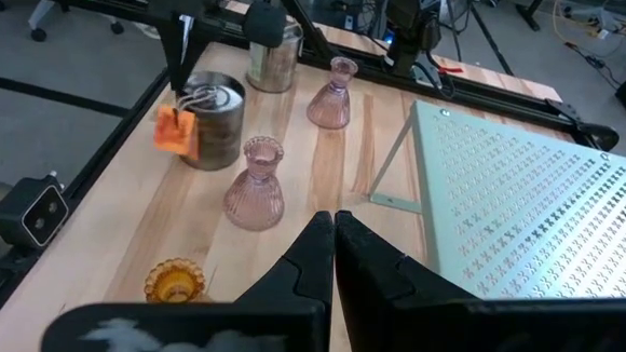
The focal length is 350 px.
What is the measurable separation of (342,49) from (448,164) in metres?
0.444

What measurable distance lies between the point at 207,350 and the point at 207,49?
0.629 meters

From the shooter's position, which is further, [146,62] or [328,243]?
[146,62]

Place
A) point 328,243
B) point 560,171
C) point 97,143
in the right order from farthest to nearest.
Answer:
point 97,143 > point 560,171 > point 328,243

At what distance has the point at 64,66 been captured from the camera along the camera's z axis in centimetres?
167.6

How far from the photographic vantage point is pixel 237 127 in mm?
409

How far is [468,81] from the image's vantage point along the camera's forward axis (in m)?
0.692

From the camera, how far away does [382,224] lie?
425 millimetres

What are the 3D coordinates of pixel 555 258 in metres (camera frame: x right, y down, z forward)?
(0.164, 0.056, 0.241)

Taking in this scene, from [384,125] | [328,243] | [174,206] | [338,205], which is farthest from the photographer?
[384,125]

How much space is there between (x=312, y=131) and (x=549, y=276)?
34.9cm

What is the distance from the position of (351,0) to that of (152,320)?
9.892 feet

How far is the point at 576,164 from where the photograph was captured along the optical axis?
32.9 cm

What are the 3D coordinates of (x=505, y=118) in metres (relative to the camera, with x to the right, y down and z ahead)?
(0.361, -0.108, 0.662)

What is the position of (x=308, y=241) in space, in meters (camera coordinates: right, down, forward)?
(-0.001, 0.015, 0.084)

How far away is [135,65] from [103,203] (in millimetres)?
1721

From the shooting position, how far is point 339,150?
1.628 feet

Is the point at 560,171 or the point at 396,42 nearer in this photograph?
the point at 560,171

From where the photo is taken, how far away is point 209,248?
0.353 metres

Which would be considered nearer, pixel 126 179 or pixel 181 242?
pixel 181 242

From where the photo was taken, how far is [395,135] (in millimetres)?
550

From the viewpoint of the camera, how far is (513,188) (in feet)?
0.925

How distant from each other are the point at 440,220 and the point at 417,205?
8.67 inches
